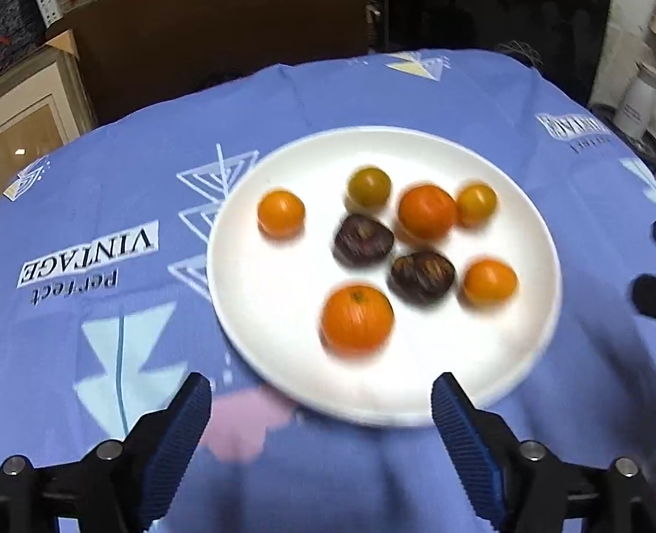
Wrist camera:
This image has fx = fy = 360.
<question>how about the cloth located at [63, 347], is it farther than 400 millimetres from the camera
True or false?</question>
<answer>false</answer>
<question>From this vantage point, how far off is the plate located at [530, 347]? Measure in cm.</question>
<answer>The plate located at [530, 347] lies at roughly 19.3 centimetres from the camera.</answer>
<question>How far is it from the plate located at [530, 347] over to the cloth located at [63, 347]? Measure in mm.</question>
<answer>From the plate located at [530, 347] to the cloth located at [63, 347] it is 343 millimetres.</answer>
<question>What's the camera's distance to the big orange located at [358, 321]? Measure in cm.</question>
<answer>The big orange located at [358, 321] is at a depth of 19.9 centimetres.</answer>
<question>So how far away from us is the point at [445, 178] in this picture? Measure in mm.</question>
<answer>From the viewpoint of this photo, the point at [445, 178] is 305 millimetres away.</answer>
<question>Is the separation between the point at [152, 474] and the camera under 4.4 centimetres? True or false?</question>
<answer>false</answer>
